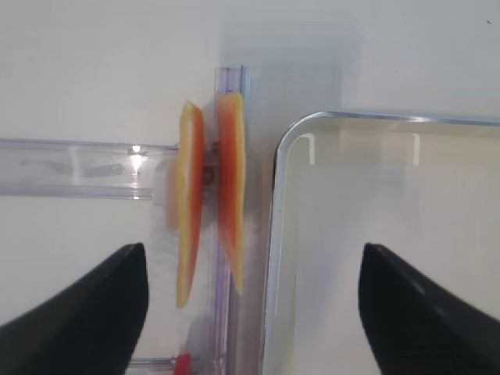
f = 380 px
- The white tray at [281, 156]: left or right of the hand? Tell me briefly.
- Confirmed: right.
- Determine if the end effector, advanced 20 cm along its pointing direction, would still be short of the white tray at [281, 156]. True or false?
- false
